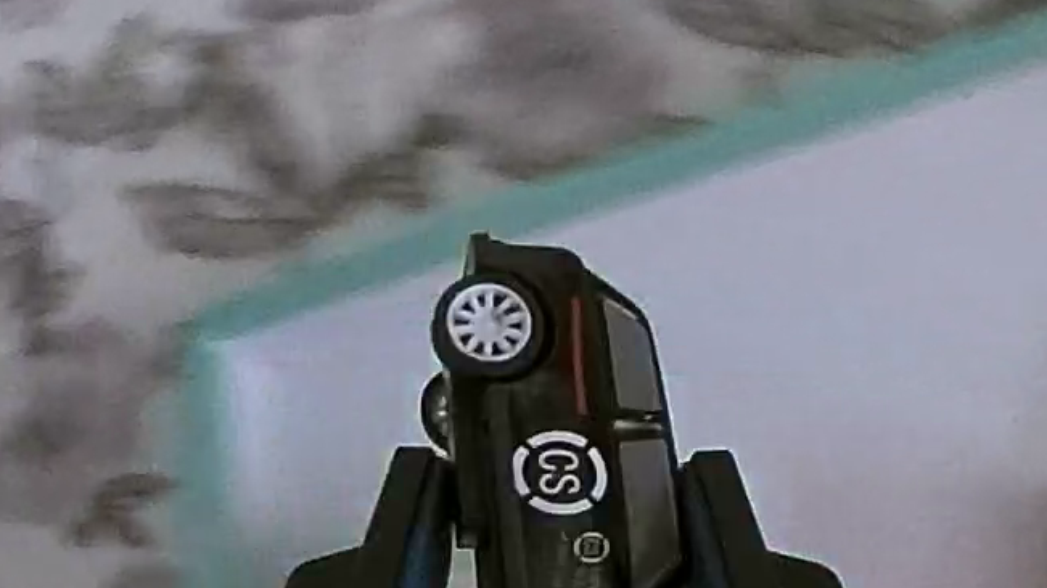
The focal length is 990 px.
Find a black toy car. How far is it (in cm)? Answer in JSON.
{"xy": [546, 408], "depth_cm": 11.0}
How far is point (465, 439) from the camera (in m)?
0.111
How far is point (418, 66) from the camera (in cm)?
25.3
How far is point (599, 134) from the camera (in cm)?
23.6
